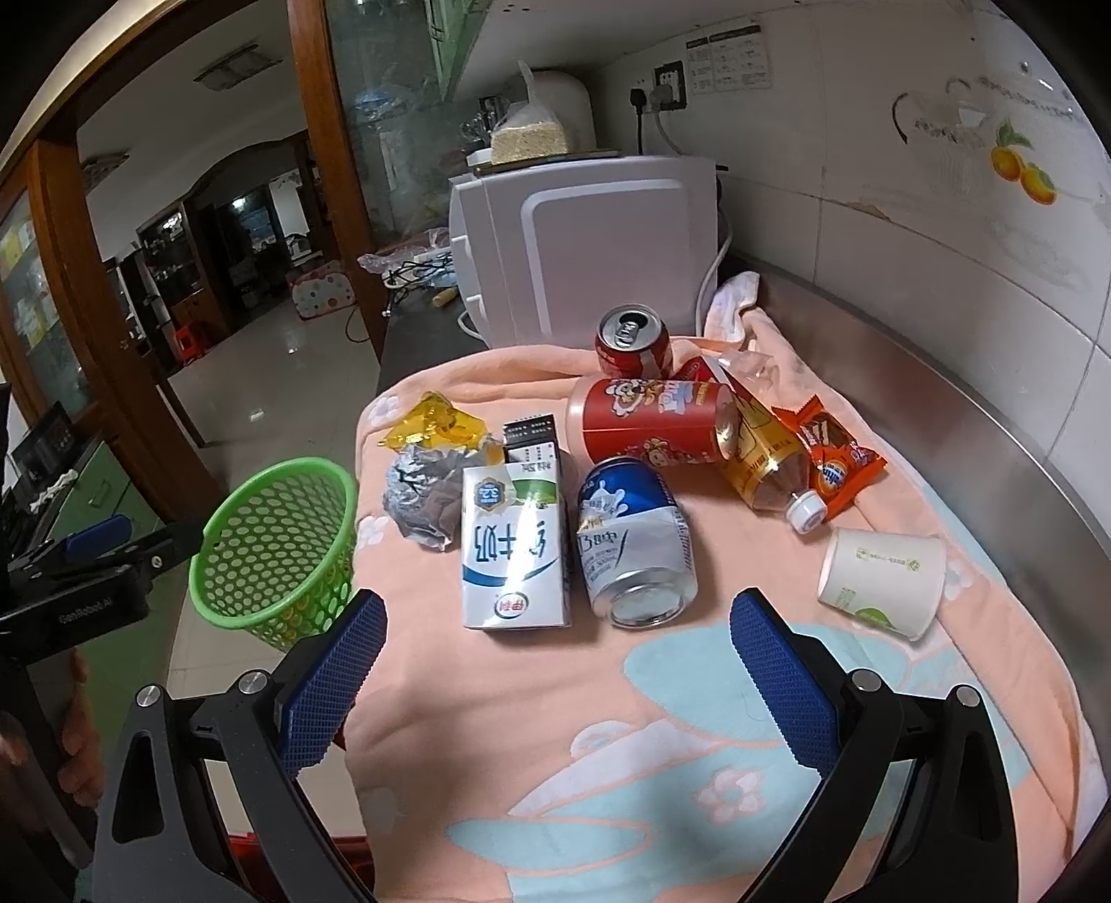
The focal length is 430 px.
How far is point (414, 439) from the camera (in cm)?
33.0
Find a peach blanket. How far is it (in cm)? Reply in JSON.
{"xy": [555, 728], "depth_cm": 22.2}
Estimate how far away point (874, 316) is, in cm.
31.9
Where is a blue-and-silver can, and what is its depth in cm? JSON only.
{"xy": [636, 556], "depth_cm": 24.2}
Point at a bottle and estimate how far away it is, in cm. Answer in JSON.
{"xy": [764, 458], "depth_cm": 28.5}
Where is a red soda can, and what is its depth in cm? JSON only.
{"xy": [632, 343], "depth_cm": 33.1}
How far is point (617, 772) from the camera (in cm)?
19.8
